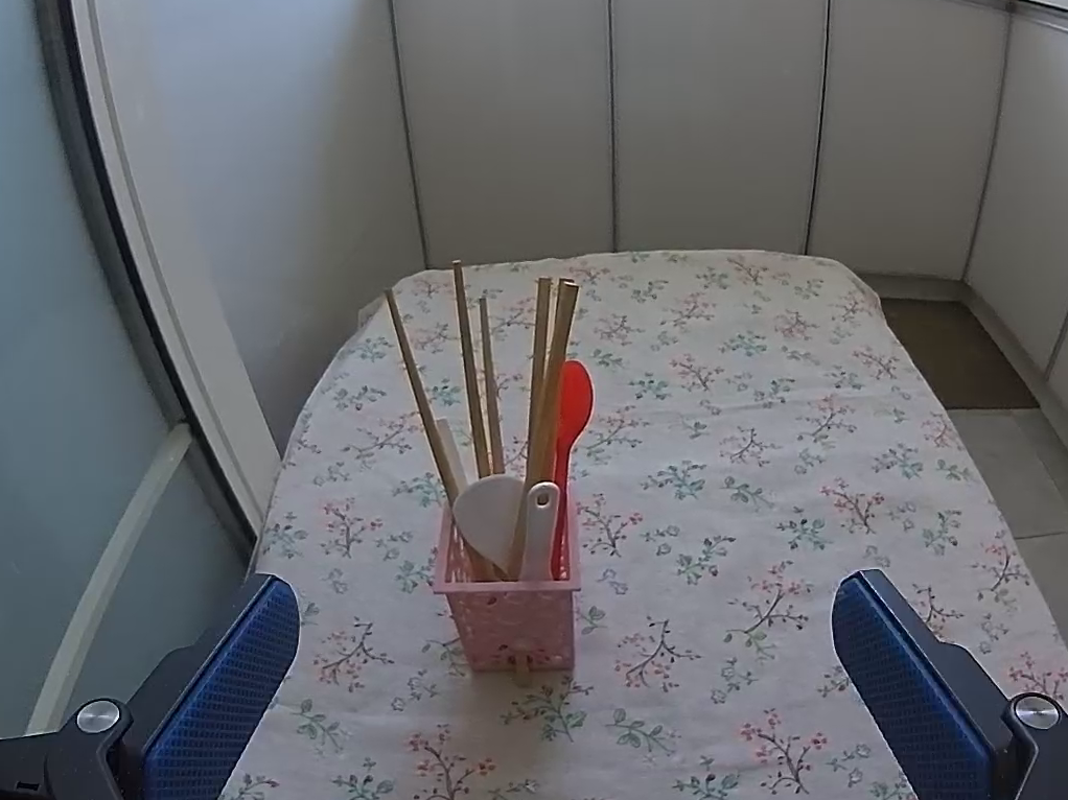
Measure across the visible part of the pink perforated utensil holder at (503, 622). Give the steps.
Physical size ~ 7.7 cm
Opposite edges: (433, 589), (579, 587)
Size in the image = sqrt((579 - 433)**2 + (589 - 587)**2) = 146 px
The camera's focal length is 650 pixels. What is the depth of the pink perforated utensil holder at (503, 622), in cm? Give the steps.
Distance = focal length * physical size / size in the image = 650 * 7.7 / 146 = 34.3 cm
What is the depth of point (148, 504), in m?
0.343
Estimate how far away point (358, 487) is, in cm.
52.1
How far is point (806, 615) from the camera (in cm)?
41.1
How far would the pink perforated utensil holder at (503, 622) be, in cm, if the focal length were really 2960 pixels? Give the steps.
Distance = focal length * physical size / size in the image = 2960 * 7.7 / 146 = 156.1 cm
